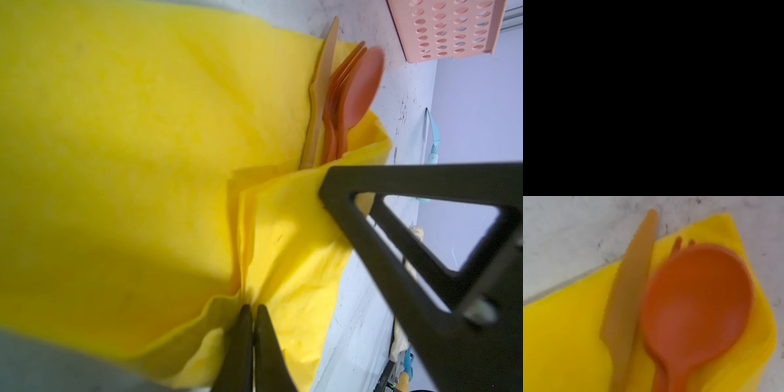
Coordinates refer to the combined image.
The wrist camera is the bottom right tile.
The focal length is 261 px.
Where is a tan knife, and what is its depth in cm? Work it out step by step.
Pixel: (628, 304)
Edge pixels: (602, 320), (636, 327)
Size in pixels = √((636 - 602)² + (327 - 320)²) = 35 px
Physical size ≈ 1.4 cm
Depth = focal length × physical size / size in pixels = 261 × 1.4 / 35 = 10.4 cm
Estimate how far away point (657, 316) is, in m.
0.102
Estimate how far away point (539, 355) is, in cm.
11.0
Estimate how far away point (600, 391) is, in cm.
11.1
